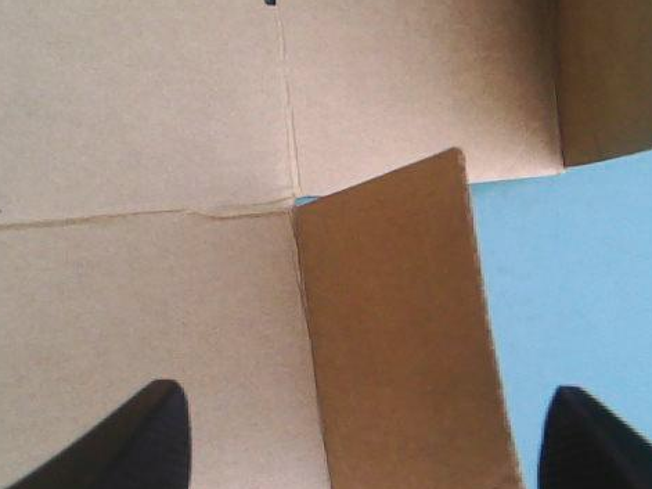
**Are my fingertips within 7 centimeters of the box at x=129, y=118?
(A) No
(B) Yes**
A

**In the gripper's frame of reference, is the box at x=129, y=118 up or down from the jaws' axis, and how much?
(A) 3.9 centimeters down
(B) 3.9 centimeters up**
B

